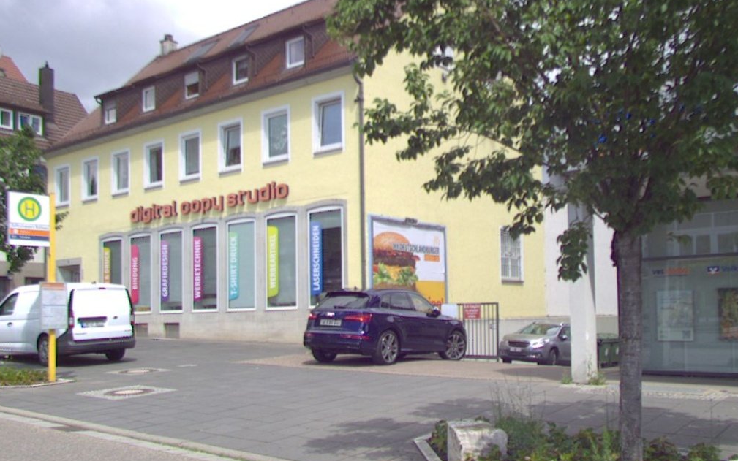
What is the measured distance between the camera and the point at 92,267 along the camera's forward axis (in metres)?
28.1

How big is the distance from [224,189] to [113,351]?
25.3ft

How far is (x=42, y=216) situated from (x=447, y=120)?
360 inches

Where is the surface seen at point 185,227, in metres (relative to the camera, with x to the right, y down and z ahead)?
(-6.15, -0.07, 24.72)

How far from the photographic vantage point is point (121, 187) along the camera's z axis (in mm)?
27944

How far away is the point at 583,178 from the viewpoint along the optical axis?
633cm

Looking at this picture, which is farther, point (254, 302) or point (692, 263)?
point (254, 302)

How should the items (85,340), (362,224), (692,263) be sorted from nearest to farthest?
(692,263) < (85,340) < (362,224)

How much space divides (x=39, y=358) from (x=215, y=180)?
915 centimetres

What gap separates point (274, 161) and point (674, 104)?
17.5m

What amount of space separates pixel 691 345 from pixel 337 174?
11.2m

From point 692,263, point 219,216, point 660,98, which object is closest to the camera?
point 660,98

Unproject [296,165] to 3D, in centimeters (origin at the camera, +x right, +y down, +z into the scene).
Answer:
(-213, -183, 2164)

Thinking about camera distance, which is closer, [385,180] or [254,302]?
[385,180]

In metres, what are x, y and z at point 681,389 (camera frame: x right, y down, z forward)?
(4.29, 2.11, 9.75)

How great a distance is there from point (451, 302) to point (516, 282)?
4.38 m

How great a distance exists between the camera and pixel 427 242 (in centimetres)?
2196

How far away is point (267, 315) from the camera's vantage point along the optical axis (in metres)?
22.0

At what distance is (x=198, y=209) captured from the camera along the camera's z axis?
24.2 metres

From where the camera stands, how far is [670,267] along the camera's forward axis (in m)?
35.0

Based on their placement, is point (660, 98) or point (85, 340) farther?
point (85, 340)

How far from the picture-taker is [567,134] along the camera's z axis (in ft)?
18.7

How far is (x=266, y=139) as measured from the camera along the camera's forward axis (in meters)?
22.7
